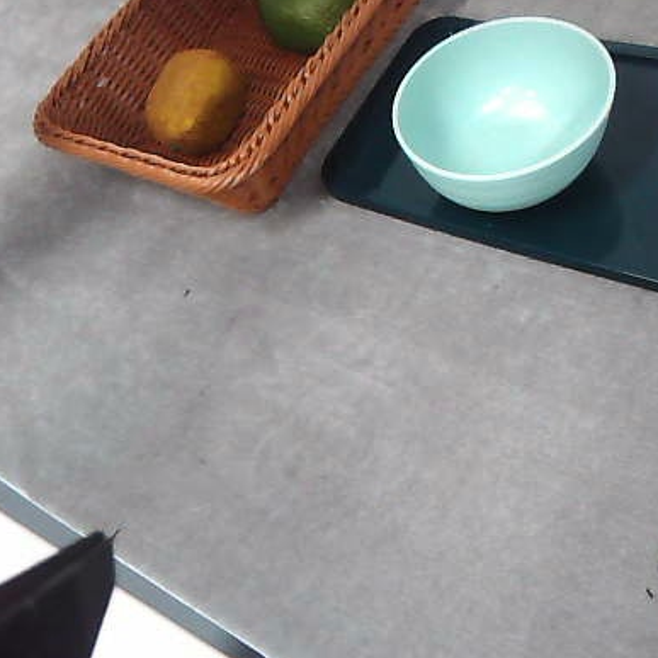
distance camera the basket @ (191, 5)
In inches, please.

The depth is 22.7 in.

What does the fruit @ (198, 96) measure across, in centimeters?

5.9 cm wide.

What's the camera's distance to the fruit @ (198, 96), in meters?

Around 0.502 m.

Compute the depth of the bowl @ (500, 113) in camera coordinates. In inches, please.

Around 18.5 in.

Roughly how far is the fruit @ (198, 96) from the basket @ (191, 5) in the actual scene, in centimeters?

roughly 12.1 cm

